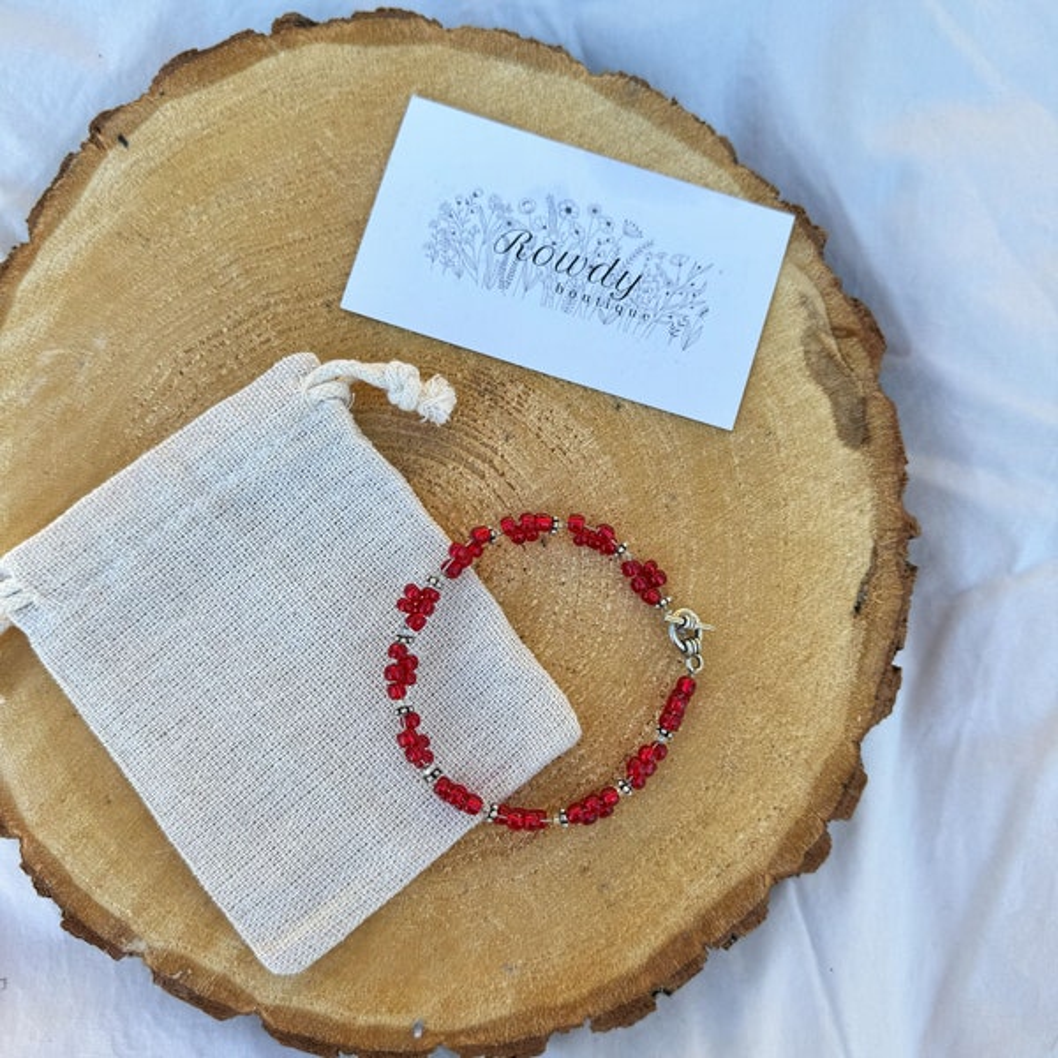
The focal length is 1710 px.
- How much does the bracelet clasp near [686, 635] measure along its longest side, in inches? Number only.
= 0.5
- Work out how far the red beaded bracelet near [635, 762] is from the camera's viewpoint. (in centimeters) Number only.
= 35.7
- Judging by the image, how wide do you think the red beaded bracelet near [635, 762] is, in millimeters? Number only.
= 64
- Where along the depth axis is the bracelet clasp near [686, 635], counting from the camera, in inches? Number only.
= 14.2
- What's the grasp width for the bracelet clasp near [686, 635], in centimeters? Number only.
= 0.9
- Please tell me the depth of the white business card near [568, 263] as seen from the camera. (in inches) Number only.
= 14.9
